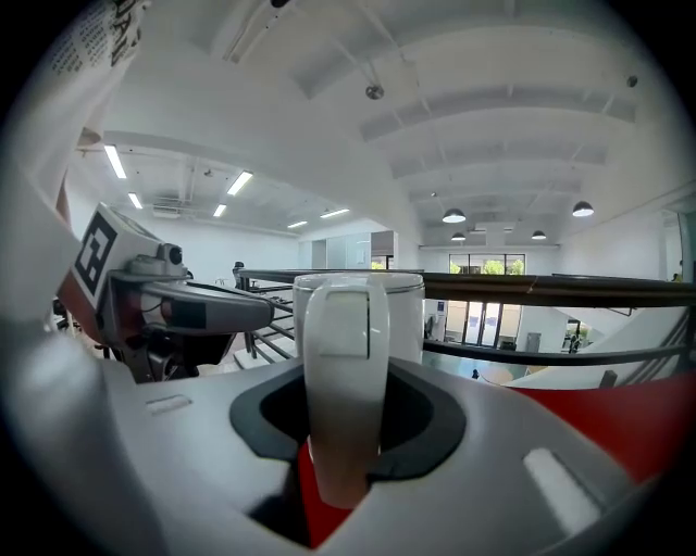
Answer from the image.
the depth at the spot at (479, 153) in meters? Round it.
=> Around 2.6m.
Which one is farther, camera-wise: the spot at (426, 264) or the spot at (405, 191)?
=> The spot at (426, 264) sits farther back.
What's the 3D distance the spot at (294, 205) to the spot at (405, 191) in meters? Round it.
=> I get 4.3m.
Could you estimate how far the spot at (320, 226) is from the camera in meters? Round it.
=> Somewhere near 6.9m.
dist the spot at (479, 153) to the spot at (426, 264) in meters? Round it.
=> Looks like 4.6m.
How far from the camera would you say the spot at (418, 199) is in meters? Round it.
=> Close to 4.7m.
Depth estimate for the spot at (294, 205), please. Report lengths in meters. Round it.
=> Around 6.2m.
